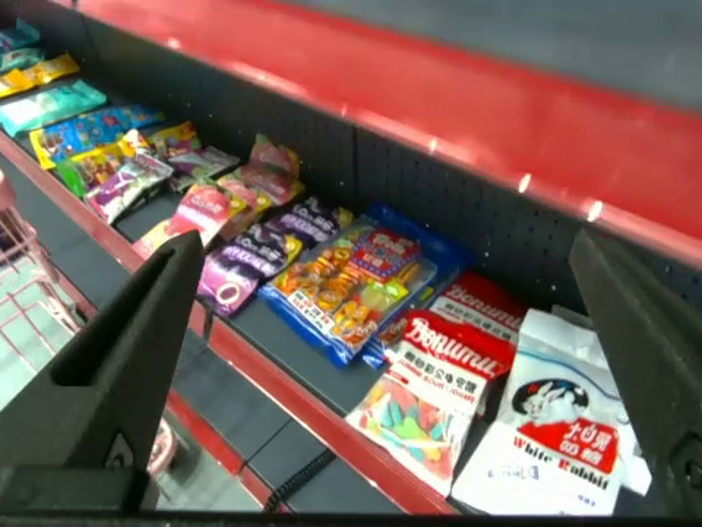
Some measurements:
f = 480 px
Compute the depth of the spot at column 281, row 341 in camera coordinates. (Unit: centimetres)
59.8 centimetres
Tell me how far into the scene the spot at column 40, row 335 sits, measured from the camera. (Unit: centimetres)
118.6 centimetres
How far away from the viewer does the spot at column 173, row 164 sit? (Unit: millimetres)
885 millimetres
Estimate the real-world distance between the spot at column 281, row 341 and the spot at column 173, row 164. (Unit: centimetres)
46.7 centimetres
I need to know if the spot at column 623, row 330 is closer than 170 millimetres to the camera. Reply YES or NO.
YES
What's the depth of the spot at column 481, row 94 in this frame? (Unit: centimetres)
18.3 centimetres
